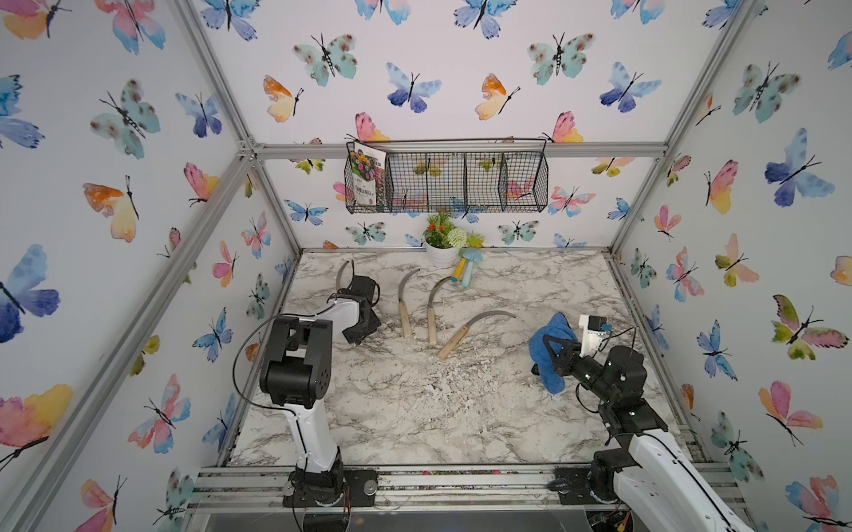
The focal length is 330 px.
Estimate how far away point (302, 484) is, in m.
0.654
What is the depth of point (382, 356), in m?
0.964
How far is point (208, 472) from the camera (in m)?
0.780
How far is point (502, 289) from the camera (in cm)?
112.1
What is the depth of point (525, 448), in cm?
81.1
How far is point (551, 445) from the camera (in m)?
0.817
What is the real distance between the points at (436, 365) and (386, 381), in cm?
14.7
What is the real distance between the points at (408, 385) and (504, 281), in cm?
47.8
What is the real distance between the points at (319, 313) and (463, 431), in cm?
48.1
